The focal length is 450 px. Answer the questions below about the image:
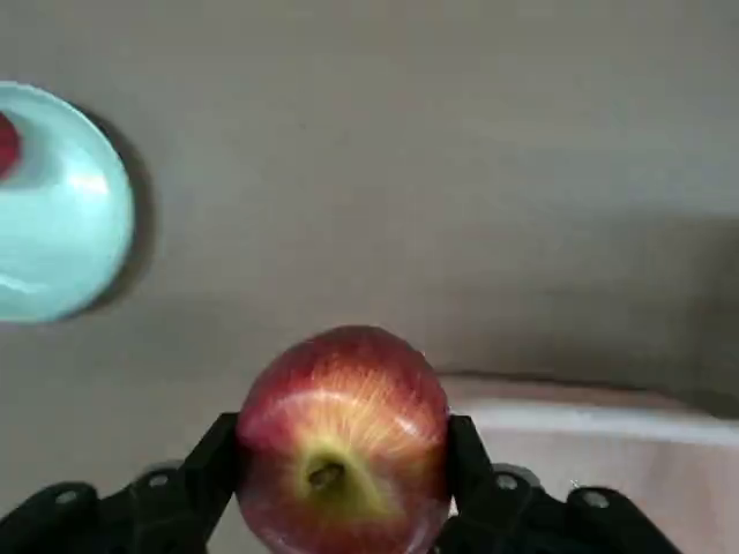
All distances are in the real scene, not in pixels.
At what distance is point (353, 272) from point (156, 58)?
0.259 metres

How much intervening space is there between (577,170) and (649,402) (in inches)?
9.06

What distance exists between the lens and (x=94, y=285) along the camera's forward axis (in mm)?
393

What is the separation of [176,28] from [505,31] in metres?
0.293

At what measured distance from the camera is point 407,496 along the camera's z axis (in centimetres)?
12.6

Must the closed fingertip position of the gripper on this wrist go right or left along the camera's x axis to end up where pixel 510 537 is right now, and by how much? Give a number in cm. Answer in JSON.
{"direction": "right", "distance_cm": 3.3}

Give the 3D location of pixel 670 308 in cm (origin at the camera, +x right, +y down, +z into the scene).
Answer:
(29.2, 2.5, 43.4)

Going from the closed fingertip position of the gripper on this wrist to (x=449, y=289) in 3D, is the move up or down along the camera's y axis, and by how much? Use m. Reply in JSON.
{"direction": "up", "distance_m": 0.045}

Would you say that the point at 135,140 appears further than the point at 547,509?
Yes

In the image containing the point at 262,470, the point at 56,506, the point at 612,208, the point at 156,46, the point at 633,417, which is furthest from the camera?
the point at 612,208

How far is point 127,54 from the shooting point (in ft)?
1.286

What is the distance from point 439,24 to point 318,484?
40.2 centimetres

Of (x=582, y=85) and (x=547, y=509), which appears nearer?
(x=547, y=509)

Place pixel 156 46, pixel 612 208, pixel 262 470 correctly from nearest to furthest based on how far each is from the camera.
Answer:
pixel 262 470 < pixel 156 46 < pixel 612 208

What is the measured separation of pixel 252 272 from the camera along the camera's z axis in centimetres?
41.7

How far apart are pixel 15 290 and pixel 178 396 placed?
0.559ft

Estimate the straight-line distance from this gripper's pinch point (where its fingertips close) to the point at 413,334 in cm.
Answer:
27.7

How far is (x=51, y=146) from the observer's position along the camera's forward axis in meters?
0.388

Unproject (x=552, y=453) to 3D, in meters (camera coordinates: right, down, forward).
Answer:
(0.181, 0.170, 0.445)

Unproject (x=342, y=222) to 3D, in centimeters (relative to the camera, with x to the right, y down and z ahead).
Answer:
(-2.7, -5.7, 41.5)

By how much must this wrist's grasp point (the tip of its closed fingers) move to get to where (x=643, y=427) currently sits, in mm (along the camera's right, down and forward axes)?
(188, 45, 138)

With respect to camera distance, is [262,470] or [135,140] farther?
[135,140]

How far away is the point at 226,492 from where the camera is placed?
128 mm

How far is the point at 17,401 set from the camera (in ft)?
1.385

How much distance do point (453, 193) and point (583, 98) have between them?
14.8 centimetres

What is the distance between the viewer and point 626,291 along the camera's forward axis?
0.431m

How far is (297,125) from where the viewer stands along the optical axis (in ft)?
1.325
